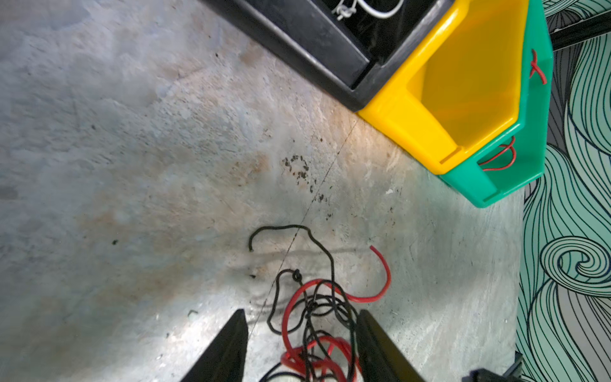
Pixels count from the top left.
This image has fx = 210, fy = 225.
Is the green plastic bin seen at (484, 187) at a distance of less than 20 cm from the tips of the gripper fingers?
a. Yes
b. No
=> b
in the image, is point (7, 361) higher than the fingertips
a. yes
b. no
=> b
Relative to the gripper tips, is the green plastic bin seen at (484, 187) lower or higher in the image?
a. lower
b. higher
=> b
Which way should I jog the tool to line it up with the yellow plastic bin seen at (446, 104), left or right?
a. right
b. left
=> a
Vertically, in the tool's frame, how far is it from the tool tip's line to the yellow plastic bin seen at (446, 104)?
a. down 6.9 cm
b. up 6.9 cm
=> b
